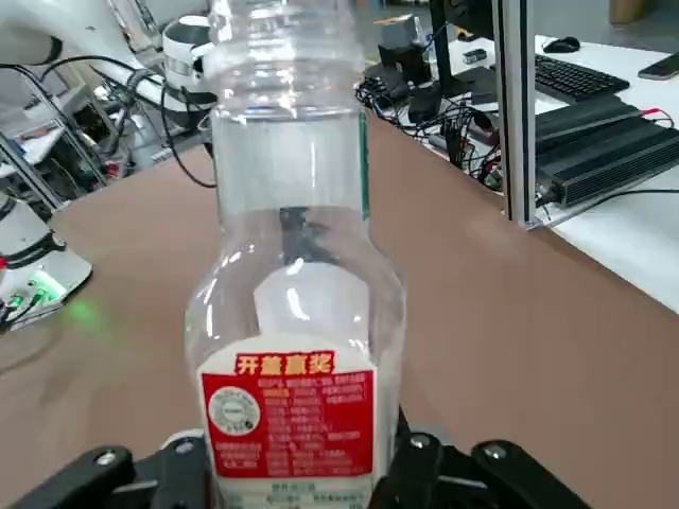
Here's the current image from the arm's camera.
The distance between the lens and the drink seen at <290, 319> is 10 cm.
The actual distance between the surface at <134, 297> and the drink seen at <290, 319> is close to 96 cm.
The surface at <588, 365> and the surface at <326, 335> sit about 54 cm from each other.
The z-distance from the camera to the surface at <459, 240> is 76 cm.
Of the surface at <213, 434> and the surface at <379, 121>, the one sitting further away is the surface at <379, 121>.
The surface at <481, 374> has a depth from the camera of 55 cm.
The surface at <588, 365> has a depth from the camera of 51 cm.
